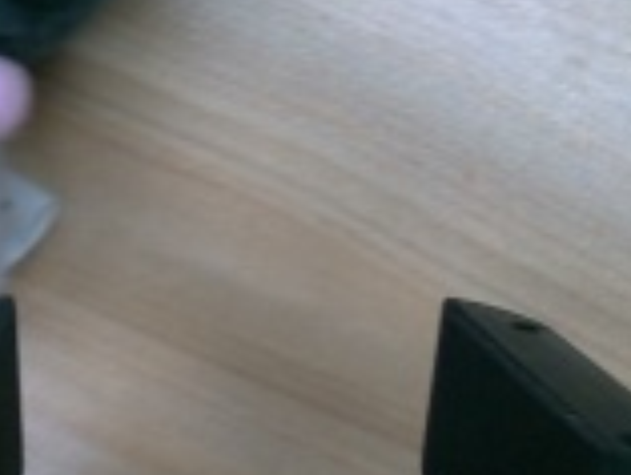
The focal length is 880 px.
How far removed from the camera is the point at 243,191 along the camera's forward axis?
137 millimetres

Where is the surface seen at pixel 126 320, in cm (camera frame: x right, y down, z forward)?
(-3.0, 1.3, 13.4)

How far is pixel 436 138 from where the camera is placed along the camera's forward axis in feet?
0.464

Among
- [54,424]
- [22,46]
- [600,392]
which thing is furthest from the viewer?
[54,424]

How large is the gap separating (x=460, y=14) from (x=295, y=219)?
39mm

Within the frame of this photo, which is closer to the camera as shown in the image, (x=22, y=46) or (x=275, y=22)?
(x=22, y=46)

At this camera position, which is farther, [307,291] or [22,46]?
[307,291]

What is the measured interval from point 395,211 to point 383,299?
0.045 ft

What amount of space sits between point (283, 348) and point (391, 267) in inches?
0.82

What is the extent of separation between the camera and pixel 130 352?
0.134m

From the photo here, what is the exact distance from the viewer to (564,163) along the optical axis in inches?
5.66

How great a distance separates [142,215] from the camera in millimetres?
135

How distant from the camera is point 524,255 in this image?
0.142 m

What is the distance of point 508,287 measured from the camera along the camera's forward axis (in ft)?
0.466

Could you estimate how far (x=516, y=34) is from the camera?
14.3 centimetres

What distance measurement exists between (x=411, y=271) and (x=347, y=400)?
22 millimetres

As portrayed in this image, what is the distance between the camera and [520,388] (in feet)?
0.284

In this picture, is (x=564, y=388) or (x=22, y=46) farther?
(x=22, y=46)

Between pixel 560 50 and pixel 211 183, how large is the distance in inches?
2.21

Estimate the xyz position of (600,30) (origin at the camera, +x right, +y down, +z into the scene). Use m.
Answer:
(0.042, -0.031, 0.145)

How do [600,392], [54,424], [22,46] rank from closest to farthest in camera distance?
1. [600,392]
2. [22,46]
3. [54,424]

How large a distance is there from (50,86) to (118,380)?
47 mm

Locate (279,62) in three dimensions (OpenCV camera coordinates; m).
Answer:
(-0.006, -0.027, 0.139)
